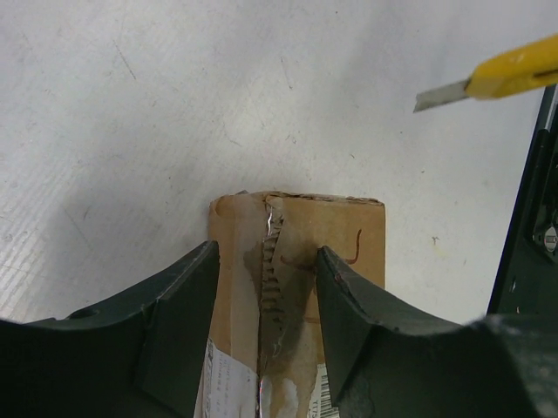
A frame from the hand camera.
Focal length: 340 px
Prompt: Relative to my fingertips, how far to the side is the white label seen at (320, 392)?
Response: Right by 25 millimeters

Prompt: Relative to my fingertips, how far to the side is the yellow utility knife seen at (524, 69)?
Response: Right by 73 millimeters

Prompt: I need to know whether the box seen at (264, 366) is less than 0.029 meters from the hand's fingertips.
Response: No

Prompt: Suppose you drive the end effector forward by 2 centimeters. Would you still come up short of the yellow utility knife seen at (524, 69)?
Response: No

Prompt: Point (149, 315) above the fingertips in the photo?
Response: No

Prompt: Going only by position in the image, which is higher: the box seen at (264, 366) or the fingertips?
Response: The fingertips

